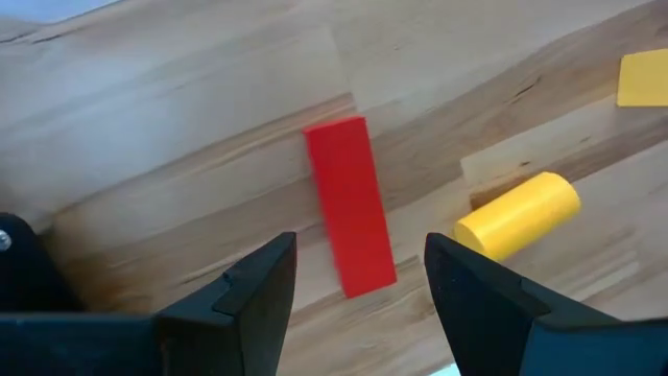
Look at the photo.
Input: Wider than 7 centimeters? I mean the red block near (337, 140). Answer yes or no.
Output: no
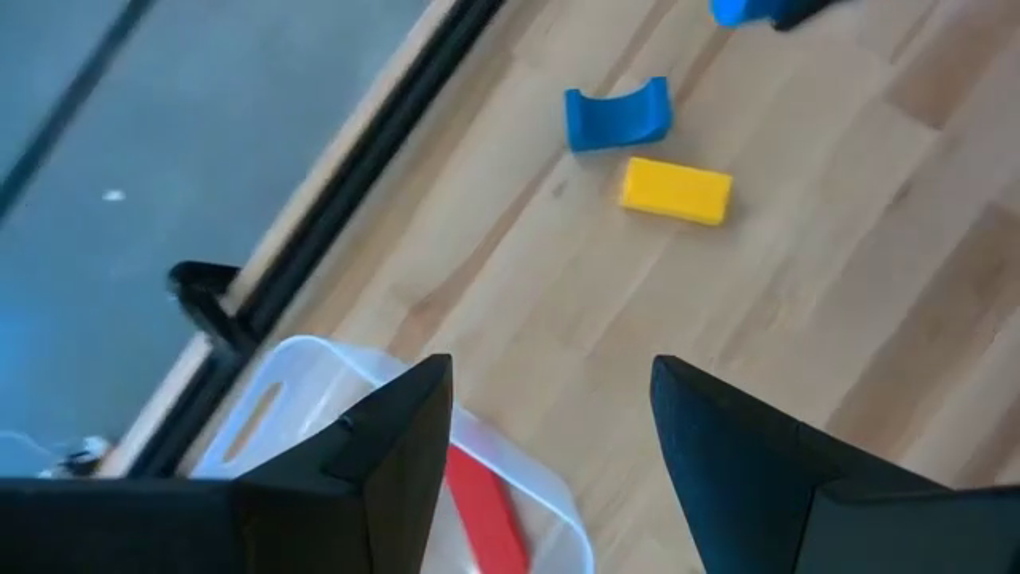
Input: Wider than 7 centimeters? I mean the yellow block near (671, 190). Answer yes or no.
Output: no
